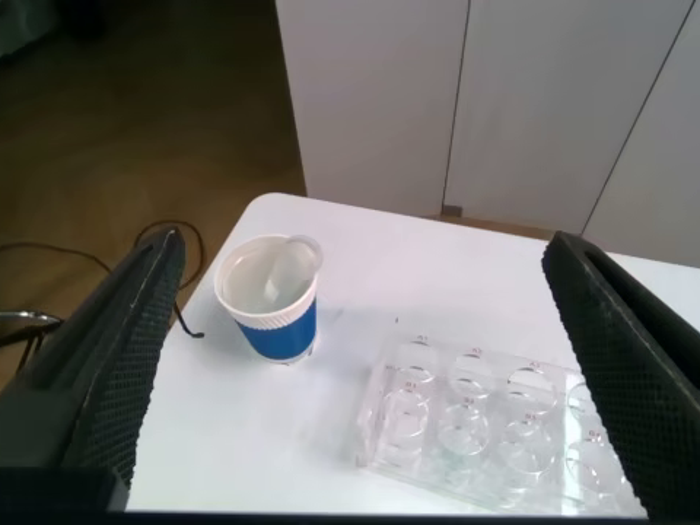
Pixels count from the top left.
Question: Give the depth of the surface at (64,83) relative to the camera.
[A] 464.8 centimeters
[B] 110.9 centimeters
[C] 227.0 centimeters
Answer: C

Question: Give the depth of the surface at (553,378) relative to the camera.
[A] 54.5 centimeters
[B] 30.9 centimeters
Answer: B

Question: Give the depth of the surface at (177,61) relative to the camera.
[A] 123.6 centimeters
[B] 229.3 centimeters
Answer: B

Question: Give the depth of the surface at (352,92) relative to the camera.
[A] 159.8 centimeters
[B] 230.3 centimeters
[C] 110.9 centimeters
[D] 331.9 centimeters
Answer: C

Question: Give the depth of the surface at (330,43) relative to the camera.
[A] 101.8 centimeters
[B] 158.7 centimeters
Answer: A

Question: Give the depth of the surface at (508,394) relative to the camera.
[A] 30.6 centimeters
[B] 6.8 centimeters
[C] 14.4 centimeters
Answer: A

